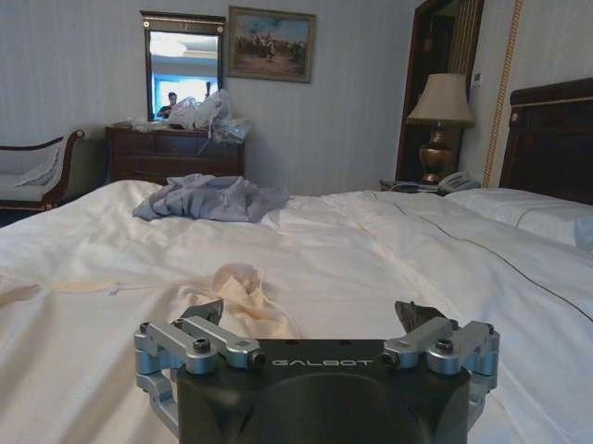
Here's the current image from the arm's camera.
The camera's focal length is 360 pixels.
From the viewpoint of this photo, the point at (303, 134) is 144.6 in away.
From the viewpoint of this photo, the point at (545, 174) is 69.6 in away.
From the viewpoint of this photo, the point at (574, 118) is 62.5 in away.
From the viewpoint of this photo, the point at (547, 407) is 15.7 in away.
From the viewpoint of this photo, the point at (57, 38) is 128.6 in away.
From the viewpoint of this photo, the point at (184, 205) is 47.1 in away.
